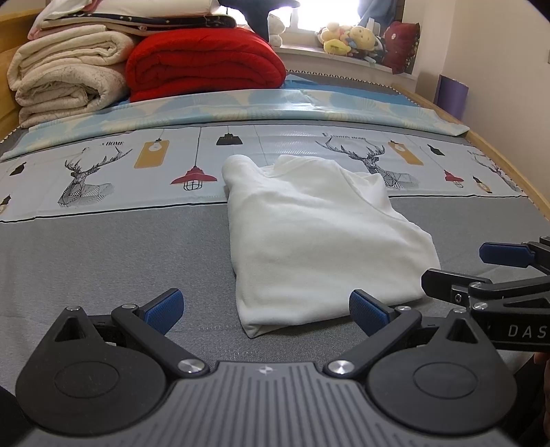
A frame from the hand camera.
<question>What depth does the camera see the white garment at 320,241 at in centimetres? Answer in a sentence.</question>
<answer>Measured from the camera, the white garment at 320,241 is 26.4 cm away.</answer>
<question>If you stretched a string from the red quilt at 203,62 straight to the bed at 103,268, how long would it be in centimetres? Answer in a sentence.</question>
<answer>The red quilt at 203,62 and the bed at 103,268 are 72.4 cm apart.</answer>
<question>Depth to the red quilt at 203,62, please. I need it in centimetres. Answer in a sentence.</question>
<answer>Seen from the camera, the red quilt at 203,62 lies at a depth of 68.3 cm.</answer>
<question>Okay, how far behind the bed at 103,268 does point 144,54 sit in centimetres? Answer in a sentence.</question>
<answer>Seen from the camera, point 144,54 lies further off than the bed at 103,268 by about 34.0 cm.</answer>
<question>How far apart, point to point, are point 463,101 and the white garment at 320,241 in centimetres? Answer in a sentence.</question>
<answer>In the real scene, point 463,101 and the white garment at 320,241 are separated by 150.8 cm, point to point.</answer>
<question>Tell me how far into the scene point 80,87 sits, measured from the camera. I need it in centimetres. Answer in a sentence.</question>
<answer>The range from the camera to point 80,87 is 60.5 cm.</answer>
<question>Can you tell how far point 463,101 is from the camera in centimetres? Answer in a sentence.</question>
<answer>The depth of point 463,101 is 102.8 cm.</answer>
